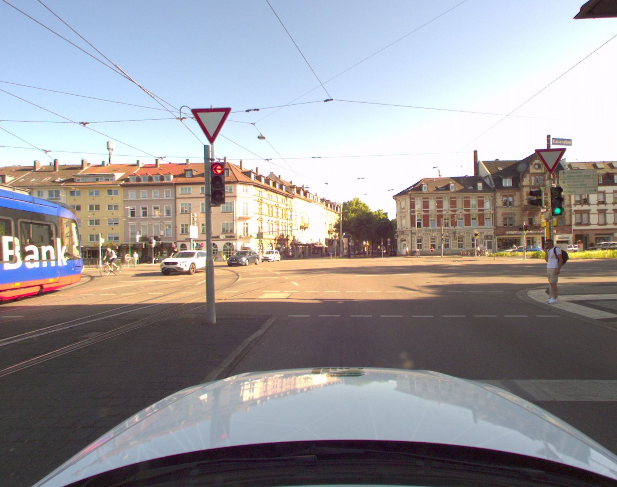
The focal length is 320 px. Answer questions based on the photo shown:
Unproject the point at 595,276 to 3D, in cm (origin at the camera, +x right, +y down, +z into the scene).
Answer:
(1318, 150, 1349)

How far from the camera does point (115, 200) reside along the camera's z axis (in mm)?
61639

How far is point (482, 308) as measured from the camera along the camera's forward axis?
7446 millimetres

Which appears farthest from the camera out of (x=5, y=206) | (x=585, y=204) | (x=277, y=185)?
(x=277, y=185)

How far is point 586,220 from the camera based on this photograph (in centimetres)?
5320

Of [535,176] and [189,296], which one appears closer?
[189,296]

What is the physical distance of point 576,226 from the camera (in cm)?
5319

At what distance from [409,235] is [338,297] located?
50.2 metres

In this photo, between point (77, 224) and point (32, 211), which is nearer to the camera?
point (32, 211)

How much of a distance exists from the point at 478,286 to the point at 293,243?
217 feet

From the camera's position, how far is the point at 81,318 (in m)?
7.45

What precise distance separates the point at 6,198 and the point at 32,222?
1127mm

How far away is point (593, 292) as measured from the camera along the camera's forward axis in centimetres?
861

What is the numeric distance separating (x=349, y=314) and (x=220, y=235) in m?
55.1

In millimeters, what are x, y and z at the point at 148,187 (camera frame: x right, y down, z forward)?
(-29085, -10189, 61077)

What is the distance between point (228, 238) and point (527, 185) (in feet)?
179

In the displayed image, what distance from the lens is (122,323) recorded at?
22.1ft

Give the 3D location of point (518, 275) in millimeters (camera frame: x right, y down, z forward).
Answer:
(10255, 1557, 14606)

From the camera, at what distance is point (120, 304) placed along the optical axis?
912 centimetres

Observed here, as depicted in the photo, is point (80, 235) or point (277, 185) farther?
point (277, 185)

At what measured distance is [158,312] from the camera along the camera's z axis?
7.85 meters

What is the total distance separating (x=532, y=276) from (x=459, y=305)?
374 inches

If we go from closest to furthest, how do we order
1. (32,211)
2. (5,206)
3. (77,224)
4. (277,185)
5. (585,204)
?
(5,206) < (32,211) < (77,224) < (585,204) < (277,185)
